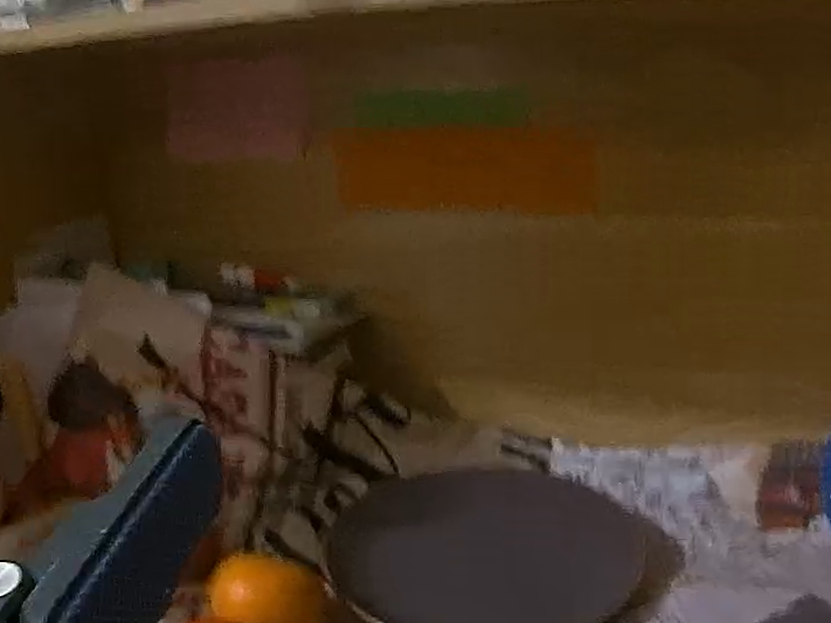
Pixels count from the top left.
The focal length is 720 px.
> Camera-to-dark round plate range, in cm?
40.4
> Please check if the orange sticky note seen at 524,168's width goes beyond 10 cm. Answer yes or no.
no
> how far is the dark round plate seen at 471,559 from the orange sticky note seen at 524,168 in real life
[cm]
27.1
